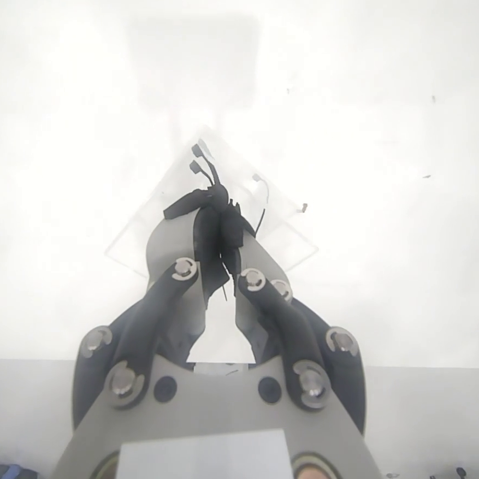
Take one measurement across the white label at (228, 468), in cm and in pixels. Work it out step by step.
True span ≈ 3.3 cm
Edge pixels: (118, 468), (290, 468)
Apparent span = 290 - 118 = 172 px
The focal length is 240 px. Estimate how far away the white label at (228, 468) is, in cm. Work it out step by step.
Depth = focal length * true span / apparent span = 240 * 3.3 / 172 = 4.6 cm
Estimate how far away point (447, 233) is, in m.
0.175
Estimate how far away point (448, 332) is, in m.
0.233
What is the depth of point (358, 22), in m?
0.116
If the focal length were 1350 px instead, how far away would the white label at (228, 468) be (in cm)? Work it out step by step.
Depth = focal length * true span / apparent span = 1350 * 3.3 / 172 = 25.9 cm
